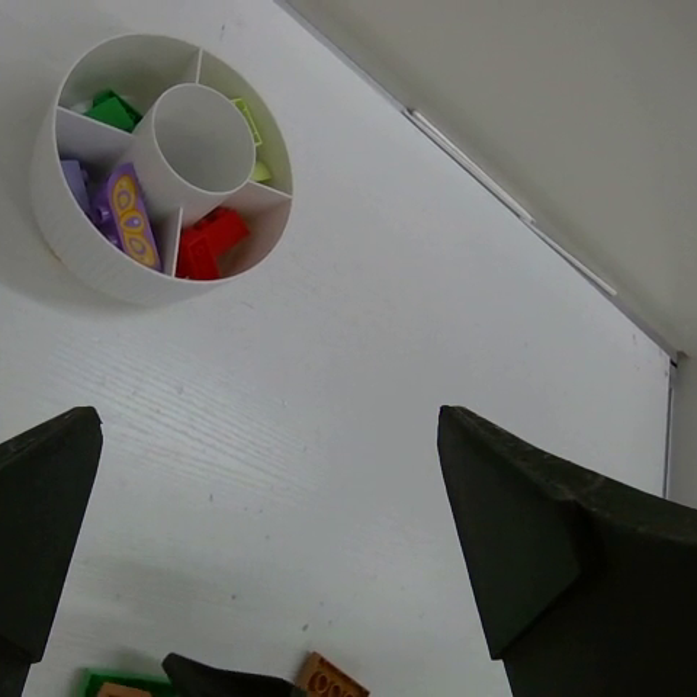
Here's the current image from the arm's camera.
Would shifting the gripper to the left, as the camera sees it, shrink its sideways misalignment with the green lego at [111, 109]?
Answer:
Yes.
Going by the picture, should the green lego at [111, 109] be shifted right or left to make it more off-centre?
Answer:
Left.
